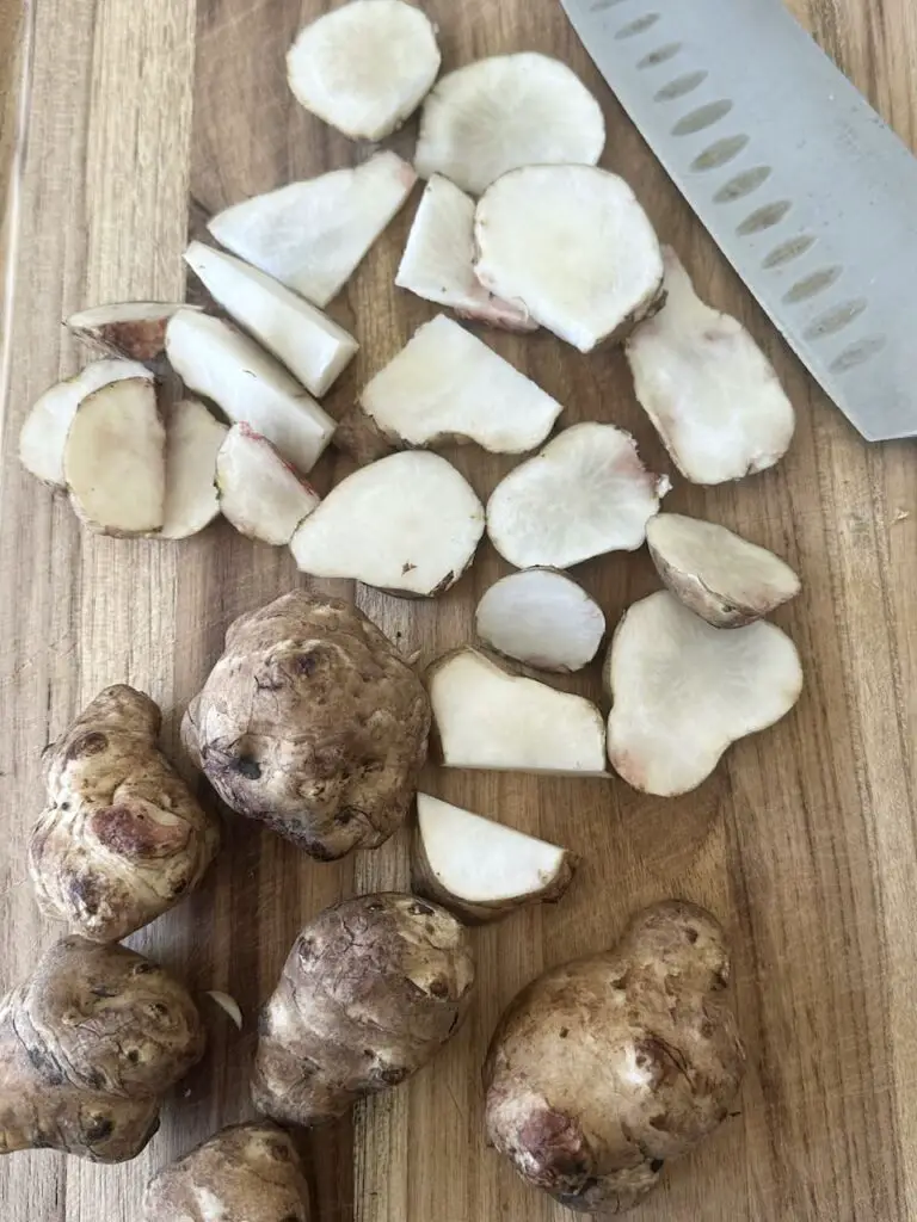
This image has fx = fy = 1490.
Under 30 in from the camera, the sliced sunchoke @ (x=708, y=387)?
Yes.
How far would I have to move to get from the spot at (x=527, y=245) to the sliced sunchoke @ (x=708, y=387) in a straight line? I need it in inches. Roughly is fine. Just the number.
2
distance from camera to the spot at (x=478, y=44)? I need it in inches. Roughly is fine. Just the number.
13
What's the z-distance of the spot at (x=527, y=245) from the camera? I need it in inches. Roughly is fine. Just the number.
12
